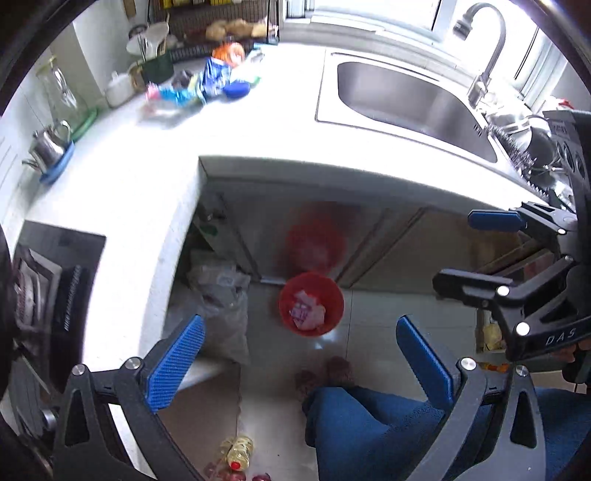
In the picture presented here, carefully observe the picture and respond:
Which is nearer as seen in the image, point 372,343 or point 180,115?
point 180,115

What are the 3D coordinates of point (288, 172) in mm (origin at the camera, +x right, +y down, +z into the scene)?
(-9, -89, 284)

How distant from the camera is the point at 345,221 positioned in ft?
1.343

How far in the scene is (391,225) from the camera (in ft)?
1.305

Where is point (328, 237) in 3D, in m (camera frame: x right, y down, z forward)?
(0.071, -0.007, 0.486)

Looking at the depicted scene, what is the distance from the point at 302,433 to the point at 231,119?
1.085 metres

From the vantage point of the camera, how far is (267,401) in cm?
76.2

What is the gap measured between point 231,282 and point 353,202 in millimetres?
537

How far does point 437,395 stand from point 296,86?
444mm

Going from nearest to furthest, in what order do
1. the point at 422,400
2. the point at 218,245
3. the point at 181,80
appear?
1. the point at 181,80
2. the point at 218,245
3. the point at 422,400

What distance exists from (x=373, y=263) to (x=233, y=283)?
0.464 meters

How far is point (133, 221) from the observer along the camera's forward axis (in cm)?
22.6

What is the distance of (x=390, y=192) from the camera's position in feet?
0.947

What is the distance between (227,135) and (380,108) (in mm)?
521

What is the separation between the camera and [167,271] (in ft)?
0.764

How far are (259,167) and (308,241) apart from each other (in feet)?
0.876

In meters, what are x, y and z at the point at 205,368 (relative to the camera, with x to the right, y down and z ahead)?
(-0.250, 0.351, 0.517)

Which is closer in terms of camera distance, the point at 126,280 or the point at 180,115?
the point at 126,280

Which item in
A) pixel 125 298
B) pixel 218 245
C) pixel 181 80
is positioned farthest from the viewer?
pixel 218 245

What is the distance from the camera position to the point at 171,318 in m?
0.468

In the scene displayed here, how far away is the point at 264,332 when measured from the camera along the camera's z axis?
2.911ft

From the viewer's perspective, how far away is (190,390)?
73.3 centimetres

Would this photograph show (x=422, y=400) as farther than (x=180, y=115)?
Yes
